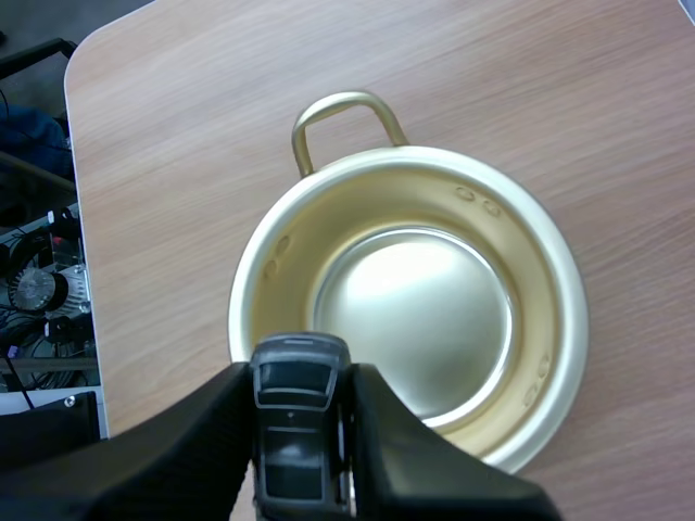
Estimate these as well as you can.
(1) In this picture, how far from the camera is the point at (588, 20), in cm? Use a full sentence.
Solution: Seen from the camera, the point at (588, 20) lies at a depth of 27.3 cm.
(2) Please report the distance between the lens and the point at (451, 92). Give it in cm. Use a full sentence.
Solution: From the lens, the point at (451, 92) is about 28.7 cm away.
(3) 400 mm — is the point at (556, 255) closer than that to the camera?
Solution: yes
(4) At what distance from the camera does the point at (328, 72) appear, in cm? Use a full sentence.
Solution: Seen from the camera, the point at (328, 72) lies at a depth of 31.4 cm.
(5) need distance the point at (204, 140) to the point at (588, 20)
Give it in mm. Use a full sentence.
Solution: distance from the point at (204, 140) to the point at (588, 20) is roughly 283 mm
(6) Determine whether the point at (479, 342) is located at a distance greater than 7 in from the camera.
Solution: yes
